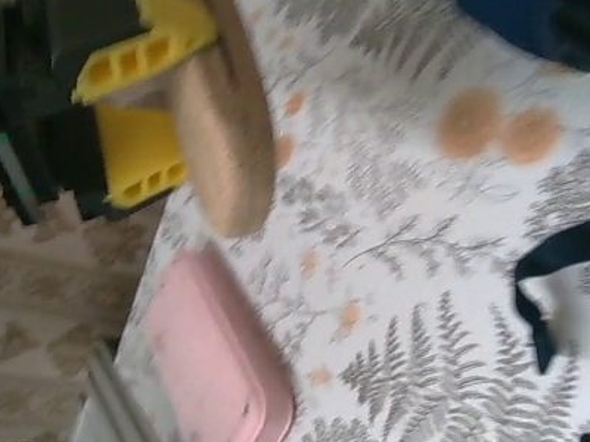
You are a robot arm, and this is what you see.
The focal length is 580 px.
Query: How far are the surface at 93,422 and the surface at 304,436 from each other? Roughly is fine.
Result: about 374 mm
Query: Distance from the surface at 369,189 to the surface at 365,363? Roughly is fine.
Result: about 107 mm
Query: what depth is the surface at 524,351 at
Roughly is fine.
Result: about 254 mm
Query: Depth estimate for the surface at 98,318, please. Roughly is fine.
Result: about 675 mm
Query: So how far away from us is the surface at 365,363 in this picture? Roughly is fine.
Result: about 330 mm
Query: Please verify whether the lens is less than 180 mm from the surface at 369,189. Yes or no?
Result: no
